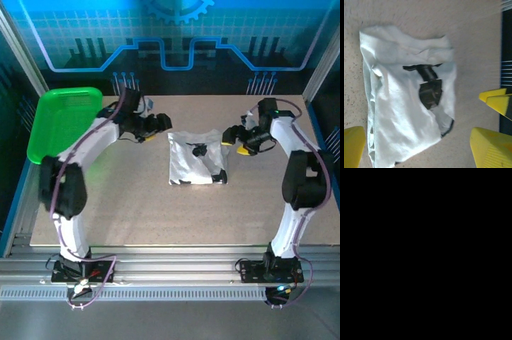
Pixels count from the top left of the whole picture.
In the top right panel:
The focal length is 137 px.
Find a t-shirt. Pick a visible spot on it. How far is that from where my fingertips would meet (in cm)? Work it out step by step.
Where the fingertips would meet: pixel (417, 133), depth ≈ 9.3 cm
T-shirt: pixel (405, 112), depth ≈ 23.2 cm
Ahead = object depth - fingertip depth = 23.2 - 9.3 = 13.9 cm
Right of the fingertips ≈ -1.8 cm
Down from the fingertips ≈ 1.4 cm
Distance = sqrt(ahead^2 + right^2 + down^2) = sqrt(13.9^2 + (-1.8)^2 + 1.4^2) = 14.1 cm
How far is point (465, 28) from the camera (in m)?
0.42
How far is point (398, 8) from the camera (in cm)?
26.9
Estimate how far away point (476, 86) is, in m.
0.48
